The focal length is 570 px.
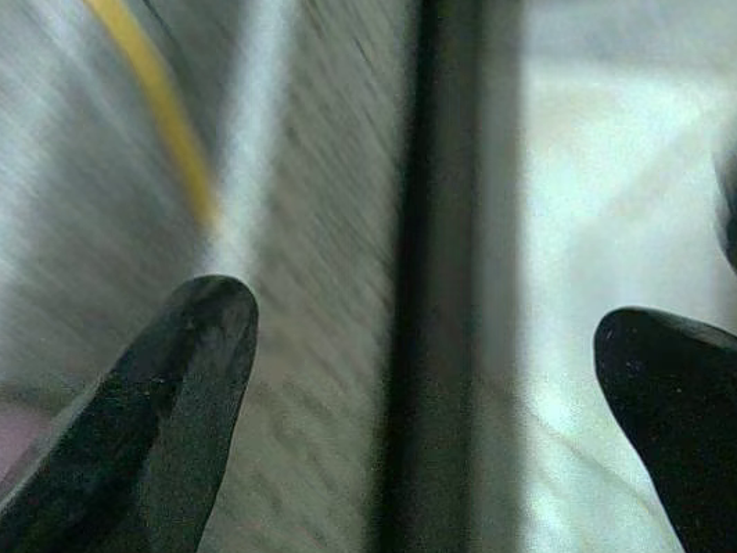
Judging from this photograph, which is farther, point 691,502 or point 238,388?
point 238,388

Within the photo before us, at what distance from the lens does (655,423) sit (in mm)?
82

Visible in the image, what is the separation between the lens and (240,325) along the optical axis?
0.315ft

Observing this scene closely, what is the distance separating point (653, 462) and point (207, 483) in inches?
2.60

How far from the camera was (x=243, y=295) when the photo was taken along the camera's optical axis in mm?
98

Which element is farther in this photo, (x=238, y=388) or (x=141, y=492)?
(x=238, y=388)

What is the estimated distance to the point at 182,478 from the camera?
2.74 inches

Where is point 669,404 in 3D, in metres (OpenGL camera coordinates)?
(0.043, -0.018, -0.078)

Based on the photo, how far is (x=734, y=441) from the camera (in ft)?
0.209

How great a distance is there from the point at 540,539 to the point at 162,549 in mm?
508

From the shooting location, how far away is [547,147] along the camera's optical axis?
57.0 cm

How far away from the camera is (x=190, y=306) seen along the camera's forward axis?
84 millimetres

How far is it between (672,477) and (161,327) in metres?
0.074

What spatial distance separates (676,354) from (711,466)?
15 millimetres

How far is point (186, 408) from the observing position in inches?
2.73

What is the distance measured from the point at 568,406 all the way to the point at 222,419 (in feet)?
1.597

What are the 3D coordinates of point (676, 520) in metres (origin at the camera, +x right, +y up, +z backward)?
(0.043, -0.034, -0.077)

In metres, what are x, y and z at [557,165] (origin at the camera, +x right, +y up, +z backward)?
(0.192, 0.113, -0.564)

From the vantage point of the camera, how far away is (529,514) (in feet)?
1.649

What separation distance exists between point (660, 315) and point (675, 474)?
24 millimetres
